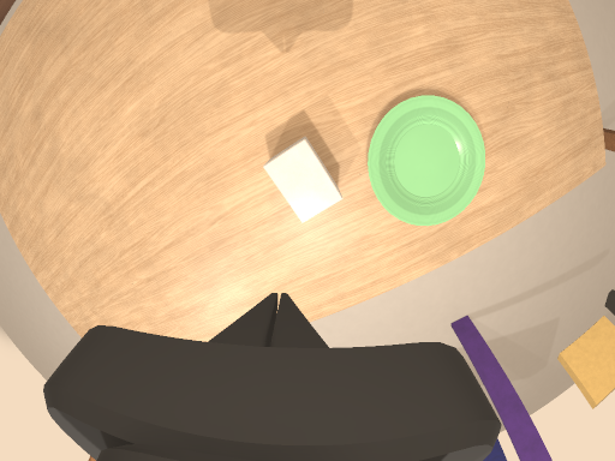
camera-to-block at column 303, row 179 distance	280 millimeters.
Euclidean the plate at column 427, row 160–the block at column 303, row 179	171 millimeters.
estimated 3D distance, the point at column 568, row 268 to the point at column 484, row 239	1825 millimeters.
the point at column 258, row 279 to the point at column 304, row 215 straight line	152 millimeters.
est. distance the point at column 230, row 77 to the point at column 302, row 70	89 millimeters.
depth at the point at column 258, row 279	396 millimeters.
